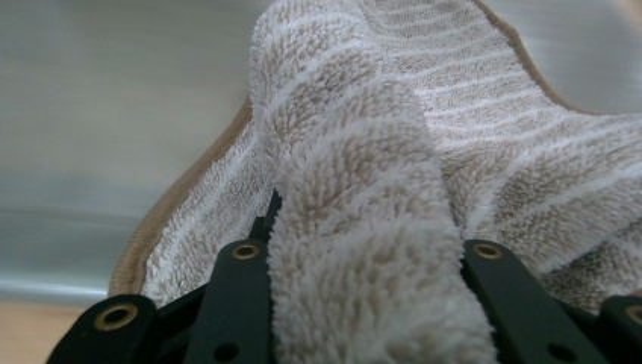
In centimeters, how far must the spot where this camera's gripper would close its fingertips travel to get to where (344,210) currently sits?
3.7

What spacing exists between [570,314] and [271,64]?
10.3 centimetres

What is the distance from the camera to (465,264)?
7.2 centimetres

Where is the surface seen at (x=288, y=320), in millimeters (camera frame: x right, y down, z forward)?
(-6, 26, 61)

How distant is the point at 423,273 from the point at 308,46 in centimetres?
8.1

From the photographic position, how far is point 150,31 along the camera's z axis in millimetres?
197

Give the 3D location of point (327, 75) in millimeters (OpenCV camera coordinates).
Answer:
(2, -32, 99)

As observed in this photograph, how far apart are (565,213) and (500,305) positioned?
0.078 meters

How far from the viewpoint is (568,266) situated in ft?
0.355

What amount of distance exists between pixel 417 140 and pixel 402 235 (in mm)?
29

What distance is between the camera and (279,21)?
11.9 centimetres

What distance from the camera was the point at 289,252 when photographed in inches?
2.87

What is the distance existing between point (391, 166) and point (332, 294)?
35mm

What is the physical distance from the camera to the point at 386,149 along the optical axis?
3.27 inches

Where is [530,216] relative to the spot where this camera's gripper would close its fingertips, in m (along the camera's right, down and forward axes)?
(0.066, 0.006, 0.004)

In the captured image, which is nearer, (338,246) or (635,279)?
(338,246)

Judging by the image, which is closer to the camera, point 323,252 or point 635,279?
point 323,252

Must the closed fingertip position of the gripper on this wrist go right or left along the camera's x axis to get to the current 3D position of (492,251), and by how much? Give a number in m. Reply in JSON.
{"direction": "right", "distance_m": 0.032}

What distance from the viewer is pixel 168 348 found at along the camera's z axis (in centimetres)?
6.4

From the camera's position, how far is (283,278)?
6.9 cm

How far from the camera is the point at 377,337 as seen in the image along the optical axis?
56 millimetres

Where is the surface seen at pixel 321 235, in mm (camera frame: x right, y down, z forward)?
(0, 12, 72)

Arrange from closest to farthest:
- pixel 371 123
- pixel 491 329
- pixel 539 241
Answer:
pixel 491 329 → pixel 371 123 → pixel 539 241

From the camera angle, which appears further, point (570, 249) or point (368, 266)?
point (570, 249)

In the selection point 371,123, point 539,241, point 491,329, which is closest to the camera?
point 491,329

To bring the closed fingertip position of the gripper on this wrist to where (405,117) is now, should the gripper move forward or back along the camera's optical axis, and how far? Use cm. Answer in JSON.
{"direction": "back", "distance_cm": 2.5}

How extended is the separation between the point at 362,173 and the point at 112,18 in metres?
0.203
